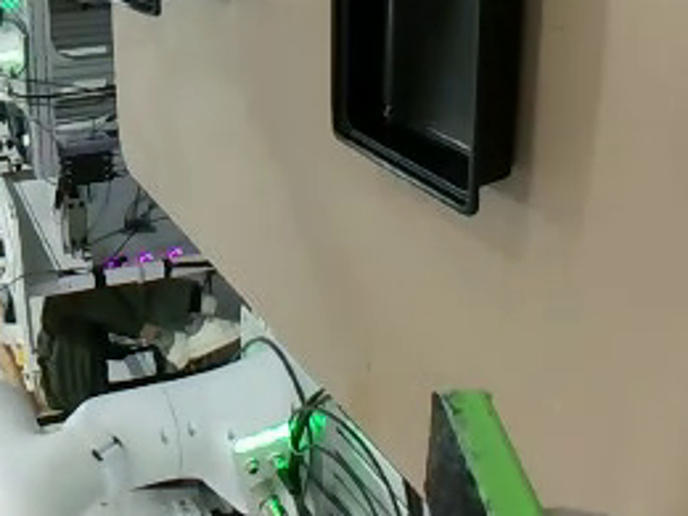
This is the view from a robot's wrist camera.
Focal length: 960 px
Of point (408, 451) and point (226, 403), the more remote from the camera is point (226, 403).
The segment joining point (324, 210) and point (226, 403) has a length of 49 centimetres.
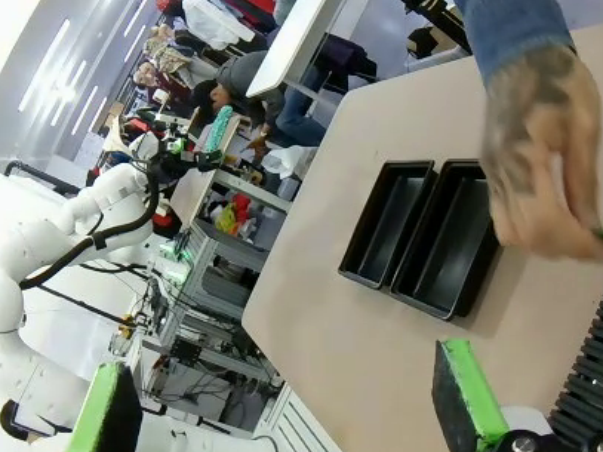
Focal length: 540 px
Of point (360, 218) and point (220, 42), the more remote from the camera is point (220, 42).
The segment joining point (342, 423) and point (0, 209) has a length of 401 centimetres.
